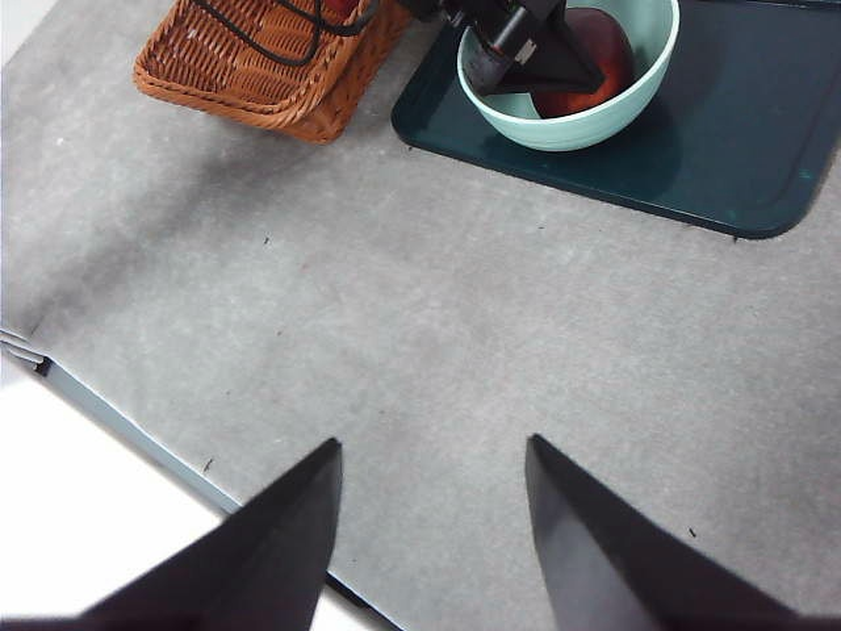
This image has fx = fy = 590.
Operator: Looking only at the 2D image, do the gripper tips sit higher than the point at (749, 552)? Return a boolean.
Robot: True.
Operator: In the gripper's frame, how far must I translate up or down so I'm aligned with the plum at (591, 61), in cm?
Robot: The up/down offset of the plum at (591, 61) from the tool axis, in the gripper frame, is 8.3 cm up.
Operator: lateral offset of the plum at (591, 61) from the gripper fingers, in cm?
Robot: Maybe 8.5 cm to the right.
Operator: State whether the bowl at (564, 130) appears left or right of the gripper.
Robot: It's right for the bowl at (564, 130).
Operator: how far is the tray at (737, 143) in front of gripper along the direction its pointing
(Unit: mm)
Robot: 232 mm along the approach axis.
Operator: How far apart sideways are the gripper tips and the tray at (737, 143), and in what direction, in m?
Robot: Around 0.167 m to the right.
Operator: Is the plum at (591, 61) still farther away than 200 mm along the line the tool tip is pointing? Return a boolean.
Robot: True
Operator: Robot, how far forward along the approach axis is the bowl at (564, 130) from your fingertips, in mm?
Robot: Something like 222 mm.
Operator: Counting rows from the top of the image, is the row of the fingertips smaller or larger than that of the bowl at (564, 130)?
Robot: The row number is larger for the fingertips.
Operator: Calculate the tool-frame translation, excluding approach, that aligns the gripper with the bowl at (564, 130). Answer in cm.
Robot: The gripper should go 7.0 cm to the right and 4.9 cm up.
